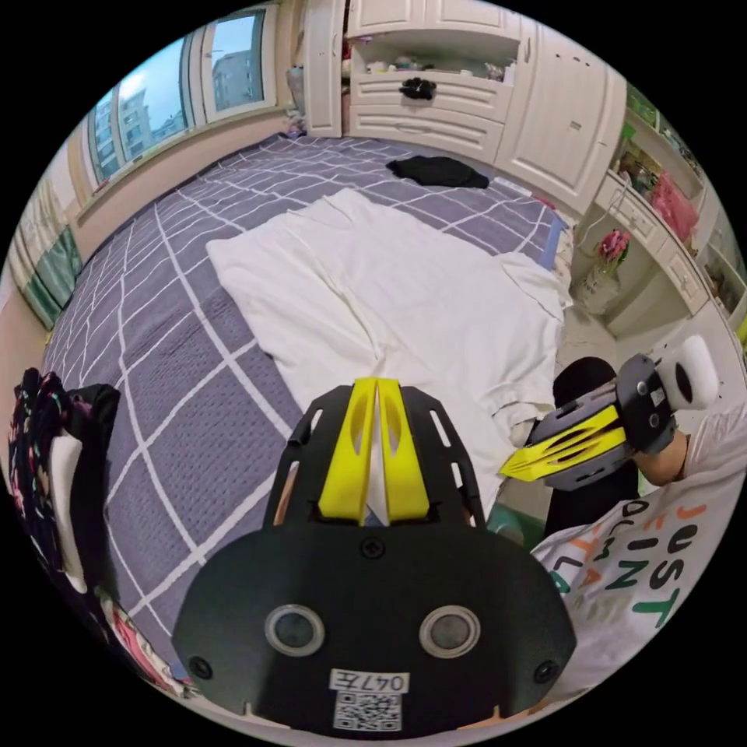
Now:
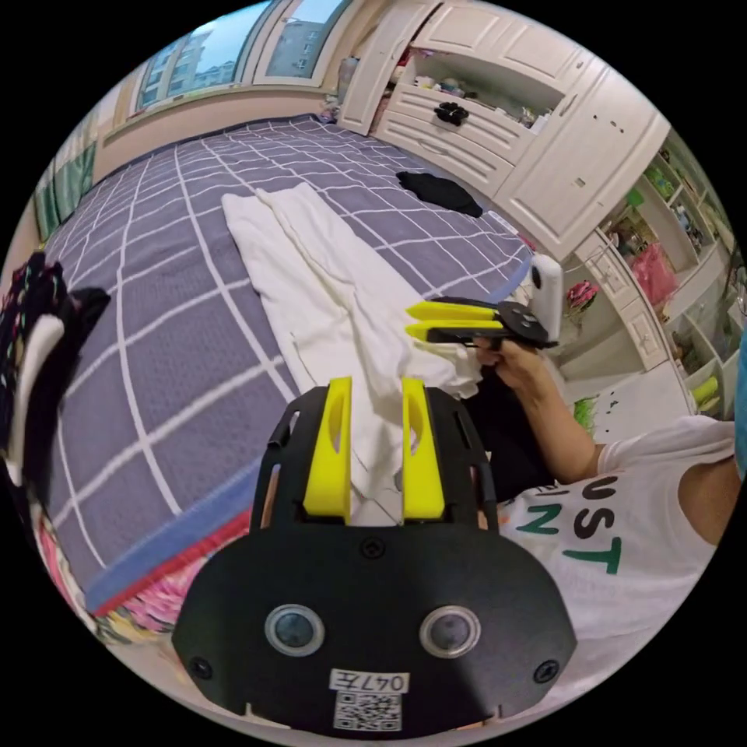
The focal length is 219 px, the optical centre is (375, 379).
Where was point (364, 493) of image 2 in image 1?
hidden
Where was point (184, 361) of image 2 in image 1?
[209, 461]
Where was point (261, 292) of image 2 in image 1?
[272, 355]
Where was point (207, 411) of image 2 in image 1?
[250, 517]
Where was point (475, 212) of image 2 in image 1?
[481, 183]
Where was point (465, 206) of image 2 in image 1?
[469, 179]
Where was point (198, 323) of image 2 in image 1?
[212, 411]
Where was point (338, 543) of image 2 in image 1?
on the gripper
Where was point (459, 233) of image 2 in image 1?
[475, 211]
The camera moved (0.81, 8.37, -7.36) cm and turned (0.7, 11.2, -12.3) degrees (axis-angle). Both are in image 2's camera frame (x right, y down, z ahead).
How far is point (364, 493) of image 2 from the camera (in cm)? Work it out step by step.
Same point in image 1: hidden, so can't triangulate
Depth ≈ 25.5 cm
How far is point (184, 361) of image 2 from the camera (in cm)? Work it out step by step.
Same point in image 1: (209, 461)
Lens distortion: too large to triangulate
Depth ≈ 25.1 cm
